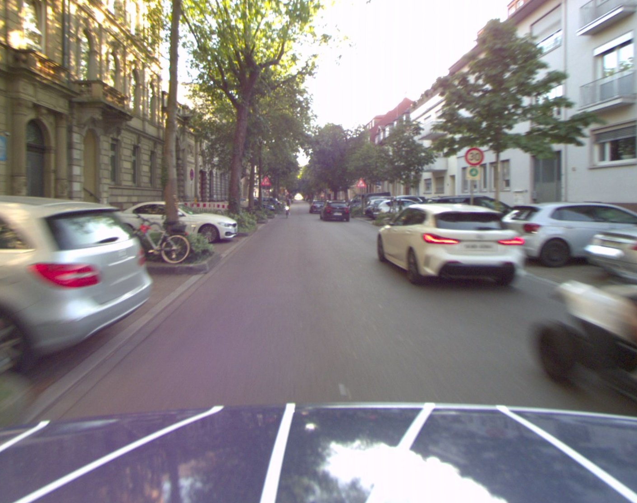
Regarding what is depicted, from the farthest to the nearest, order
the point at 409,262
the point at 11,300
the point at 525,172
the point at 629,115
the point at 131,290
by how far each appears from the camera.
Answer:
1. the point at 525,172
2. the point at 629,115
3. the point at 409,262
4. the point at 131,290
5. the point at 11,300

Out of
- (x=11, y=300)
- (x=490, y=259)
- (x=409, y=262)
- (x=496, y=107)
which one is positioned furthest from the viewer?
(x=496, y=107)

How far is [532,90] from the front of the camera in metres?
10.8

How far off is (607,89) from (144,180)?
69.4 ft

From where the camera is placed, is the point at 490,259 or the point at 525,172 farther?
the point at 525,172

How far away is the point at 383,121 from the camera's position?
2522 inches

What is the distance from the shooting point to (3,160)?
1105 centimetres

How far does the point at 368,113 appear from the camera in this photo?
44263mm

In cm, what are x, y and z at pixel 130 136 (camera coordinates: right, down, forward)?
(-939, -571, 1922)

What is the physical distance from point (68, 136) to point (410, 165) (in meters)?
17.1

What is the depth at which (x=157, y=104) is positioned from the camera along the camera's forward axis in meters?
23.1

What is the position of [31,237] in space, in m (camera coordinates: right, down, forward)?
(-2.45, -0.12, 3.34)

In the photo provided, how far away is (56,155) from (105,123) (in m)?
3.58

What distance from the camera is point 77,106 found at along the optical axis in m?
13.8

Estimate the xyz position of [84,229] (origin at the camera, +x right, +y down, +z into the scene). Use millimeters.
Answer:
(-2291, -220, 3871)

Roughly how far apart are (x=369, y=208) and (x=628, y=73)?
16917mm

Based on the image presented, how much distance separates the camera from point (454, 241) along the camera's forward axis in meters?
6.61

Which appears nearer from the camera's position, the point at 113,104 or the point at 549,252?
the point at 549,252

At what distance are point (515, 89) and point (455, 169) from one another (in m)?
20.2

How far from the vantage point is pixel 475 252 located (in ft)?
21.3

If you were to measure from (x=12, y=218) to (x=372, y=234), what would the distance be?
1650cm

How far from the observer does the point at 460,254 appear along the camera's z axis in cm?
656

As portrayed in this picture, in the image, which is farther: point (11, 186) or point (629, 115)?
point (629, 115)
